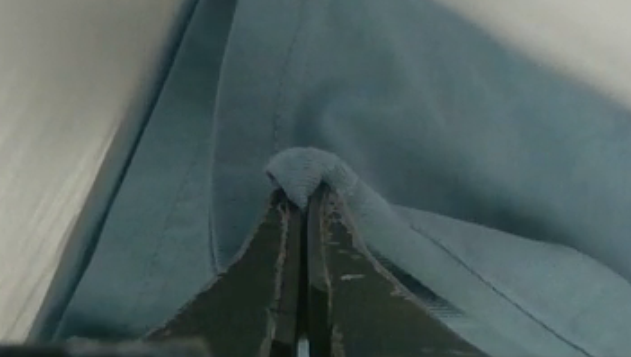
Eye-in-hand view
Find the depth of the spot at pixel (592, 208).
26.8 cm.
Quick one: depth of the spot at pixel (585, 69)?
25.2 cm.
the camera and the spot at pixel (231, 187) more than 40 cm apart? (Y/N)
N.
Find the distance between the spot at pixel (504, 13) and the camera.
23.2 cm.
